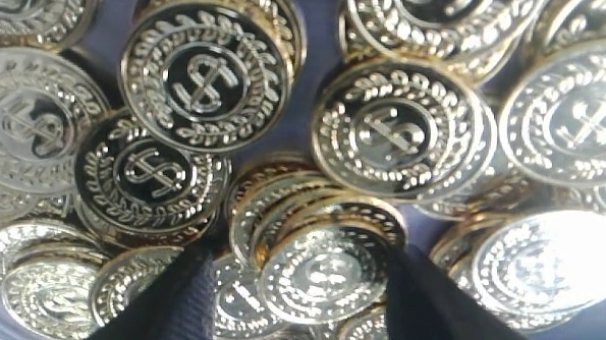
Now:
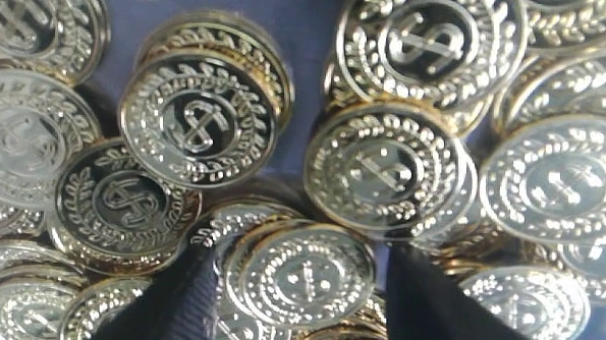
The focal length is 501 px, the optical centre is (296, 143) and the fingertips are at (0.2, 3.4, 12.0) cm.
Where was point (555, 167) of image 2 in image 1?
[579, 101]
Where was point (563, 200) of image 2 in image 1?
[592, 136]
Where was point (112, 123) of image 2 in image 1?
[113, 90]
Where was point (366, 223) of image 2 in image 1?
[379, 190]
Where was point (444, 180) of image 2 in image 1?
[459, 138]
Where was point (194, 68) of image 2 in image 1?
[192, 19]
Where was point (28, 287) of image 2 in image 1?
[47, 267]
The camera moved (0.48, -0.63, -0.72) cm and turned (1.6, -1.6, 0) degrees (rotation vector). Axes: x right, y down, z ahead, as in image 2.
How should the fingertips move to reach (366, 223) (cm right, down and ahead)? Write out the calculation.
In image 1: (379, 190)
Lens distortion: small
With the camera's turn undone = (379, 190) rotated by (-1.6, 1.6, 0) degrees = (394, 204)
Parallax in x = 394 - 366 = 28 px
Pixels from centre = 394 - 296 = 98 px
Depth = (focal length * move right - pixels from centre * move ahead) / parallax = (501 * 0.48 - 98 * (-0.72)) / 28 = (240.48 - (-70.56)) / 28 = 311.04 / 28 = 11.1 cm
Right of the camera = (x - centre x) * depth / focal length = (366 - 296) * 11.1 / 501 = 1.6 cm
Down from the camera = (y - centre y) * depth / focal length = (223 - 143) * 11.1 / 501 = 1.8 cm
Offset = (right, down, depth) - fingertips = (1.6, 1.8, 11.1) - (0.2, 3.4, 12.0) = (1.4, -1.6, -0.9) cm
Between the fingers? no
